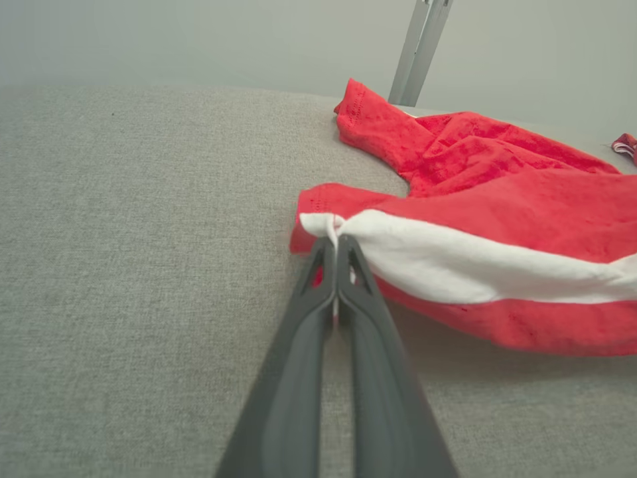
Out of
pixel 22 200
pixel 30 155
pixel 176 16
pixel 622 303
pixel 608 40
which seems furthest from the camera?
pixel 608 40

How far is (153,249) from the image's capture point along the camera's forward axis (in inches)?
7.31

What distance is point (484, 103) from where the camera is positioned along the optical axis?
2.485 feet

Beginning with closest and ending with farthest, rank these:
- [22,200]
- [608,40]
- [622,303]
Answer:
[622,303] < [22,200] < [608,40]

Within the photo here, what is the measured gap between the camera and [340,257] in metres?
0.095

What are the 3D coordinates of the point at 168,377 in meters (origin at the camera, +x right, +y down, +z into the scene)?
(-0.066, 0.061, 0.145)

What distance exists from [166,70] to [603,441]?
77.3cm

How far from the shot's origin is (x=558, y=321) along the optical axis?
0.146m

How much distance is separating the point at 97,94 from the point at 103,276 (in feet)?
0.821

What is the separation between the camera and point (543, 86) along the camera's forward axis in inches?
29.35

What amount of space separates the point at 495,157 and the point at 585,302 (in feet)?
0.450

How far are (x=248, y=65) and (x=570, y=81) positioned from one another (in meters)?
0.755

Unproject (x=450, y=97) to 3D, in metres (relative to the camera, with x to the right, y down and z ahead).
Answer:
(0.306, -0.329, 0.738)

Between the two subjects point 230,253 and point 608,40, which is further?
point 608,40

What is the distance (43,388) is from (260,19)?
0.649 metres

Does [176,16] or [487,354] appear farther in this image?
[176,16]

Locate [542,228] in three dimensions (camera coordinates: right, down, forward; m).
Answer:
(0.123, -0.006, 0.176)

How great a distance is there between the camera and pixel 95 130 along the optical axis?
0.875 feet

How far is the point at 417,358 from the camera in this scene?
17.0cm

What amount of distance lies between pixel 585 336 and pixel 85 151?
33.6 cm

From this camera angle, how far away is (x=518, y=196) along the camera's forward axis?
0.613 ft

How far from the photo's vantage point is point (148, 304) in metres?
0.164

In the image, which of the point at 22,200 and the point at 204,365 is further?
the point at 22,200
